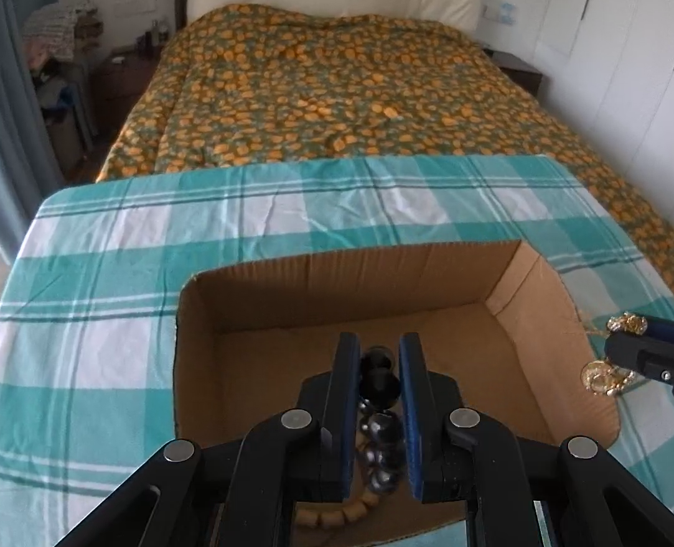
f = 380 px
Query: For this image, determine the depth of the spot at pixel (417, 56). (Unit: cm) Roughly is fine. Tell me briefly.
Result: Close to 152 cm.
Query: For this image, determine the depth of the spot at pixel (198, 48). (Unit: cm) Roughly is fine. Tell me briefly.
Result: Close to 133 cm.
Query: For this image, determine the depth of the spot at pixel (590, 30). (Unit: cm) Roughly is fine. Tell me briefly.
Result: Close to 147 cm.
